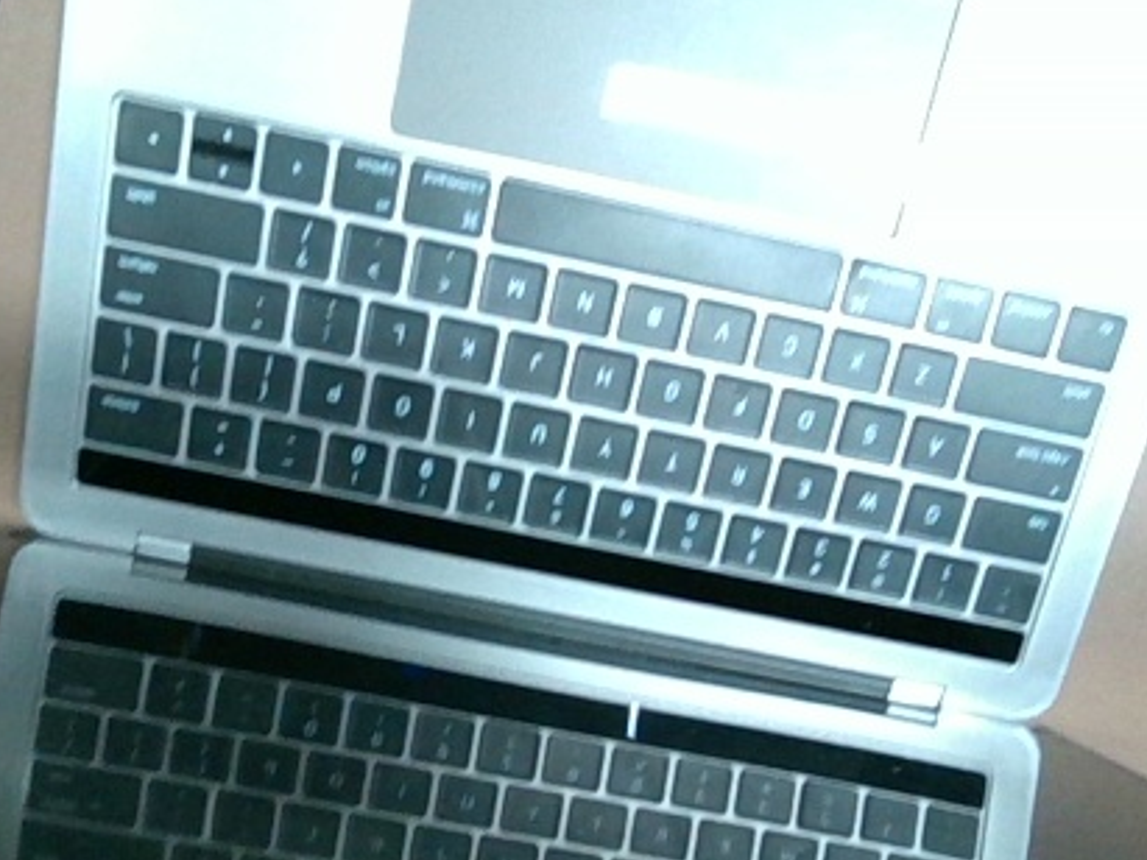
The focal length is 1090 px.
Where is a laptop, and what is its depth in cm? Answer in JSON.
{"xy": [618, 300], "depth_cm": 28.6}
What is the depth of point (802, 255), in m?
0.283
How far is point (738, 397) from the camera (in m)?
0.292
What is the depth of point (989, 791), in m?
0.228
